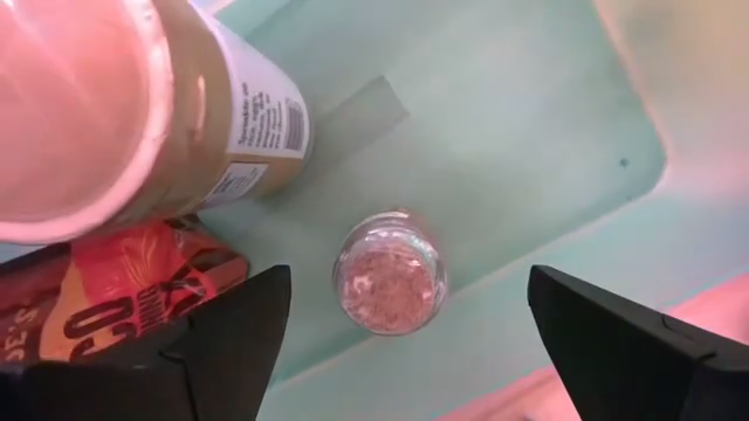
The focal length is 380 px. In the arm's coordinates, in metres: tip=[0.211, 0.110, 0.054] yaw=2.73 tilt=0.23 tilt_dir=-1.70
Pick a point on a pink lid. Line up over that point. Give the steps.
Pink lid: pixel (105, 105)
Where the gripper would land: (412, 269)
Offset right in the image ≈ -0.054 m
Offset up in the image ≈ 0.043 m
Image right, in the arm's axes = (cos(yaw), sin(yaw)) = (cos(2.73), sin(2.73)) = (-0.916, 0.400)
Image up, in the arm's axes = (-sin(yaw), cos(yaw)) = (-0.400, -0.916)
Move = offset right × image right + offset up × image up = -0.054 × (-0.916, 0.400) + 0.043 × (-0.400, -0.916) = (0.032, -0.061) m
Goal = tip + move = (0.211, 0.110) + (0.032, -0.061) = (0.243, 0.049) m
Distance to move = √(0.032² + (-0.061)²) = 0.069 m
Lined up already (within 0.02 m)? 0.069 ≥ 0.02, so no
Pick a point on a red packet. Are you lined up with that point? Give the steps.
Red packet: pixel (139, 281)
Where the gripper would land: (412, 269)
Offset right in the image ≈ -0.088 m
Offset up in the image ≈ -0.004 m
Image right, in the arm's axes = (cos(yaw), sin(yaw)) = (cos(2.73), sin(2.73)) = (-0.916, 0.400)
Image up, in the arm's axes = (-sin(yaw), cos(yaw)) = (-0.400, -0.916)
Move = offset right × image right + offset up × image up = -0.088 × (-0.916, 0.400) + (-0.004) × (-0.400, -0.916) = (0.082, -0.032) m
Goal = tip + move = (0.211, 0.110) + (0.082, -0.032) = (0.293, 0.078) m
Distance to move = √(0.082² + (-0.032)²) = 0.088 m
Lined up (within 0.02 m)? 0.088 ≥ 0.02, so no
